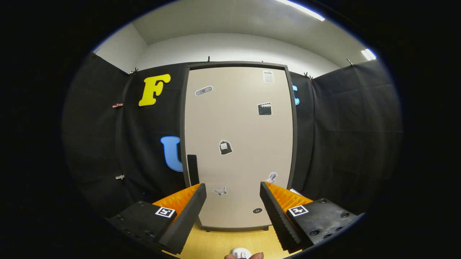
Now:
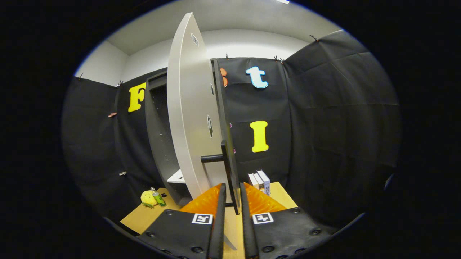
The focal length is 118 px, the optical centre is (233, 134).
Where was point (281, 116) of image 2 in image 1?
[306, 135]
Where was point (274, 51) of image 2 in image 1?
[305, 68]
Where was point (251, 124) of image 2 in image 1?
hidden
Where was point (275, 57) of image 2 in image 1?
[305, 74]
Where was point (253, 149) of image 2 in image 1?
hidden
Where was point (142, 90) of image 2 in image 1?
[161, 82]
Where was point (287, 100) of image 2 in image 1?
[312, 120]
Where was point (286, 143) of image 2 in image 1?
[306, 161]
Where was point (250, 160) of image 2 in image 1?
hidden
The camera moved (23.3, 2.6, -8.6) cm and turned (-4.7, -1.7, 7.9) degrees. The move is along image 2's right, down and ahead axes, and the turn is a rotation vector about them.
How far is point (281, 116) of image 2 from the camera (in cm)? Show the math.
Same point in image 1: (306, 135)
Lens distortion: too large to triangulate
Depth by eye ≈ 93.8 cm
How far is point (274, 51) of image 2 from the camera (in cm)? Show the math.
Same point in image 1: (305, 68)
Lens distortion: too large to triangulate
Depth by eye ≈ 88.9 cm
